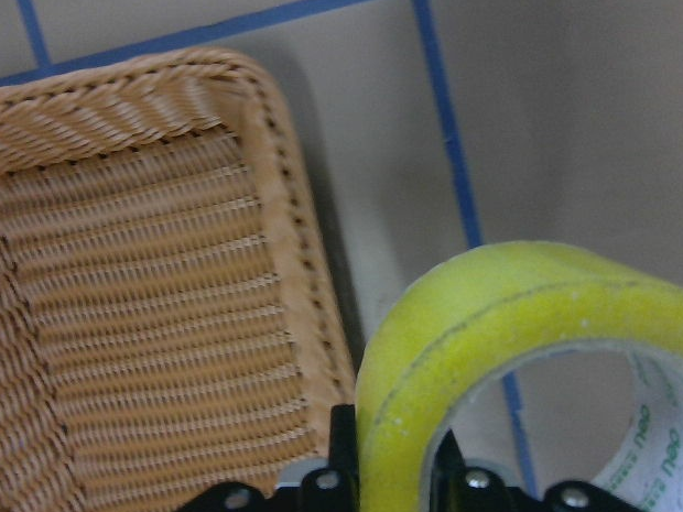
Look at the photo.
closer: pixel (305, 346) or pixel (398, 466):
pixel (398, 466)
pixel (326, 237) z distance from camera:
33.5cm
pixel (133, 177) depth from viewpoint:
31.8cm
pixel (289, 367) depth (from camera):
32.7cm
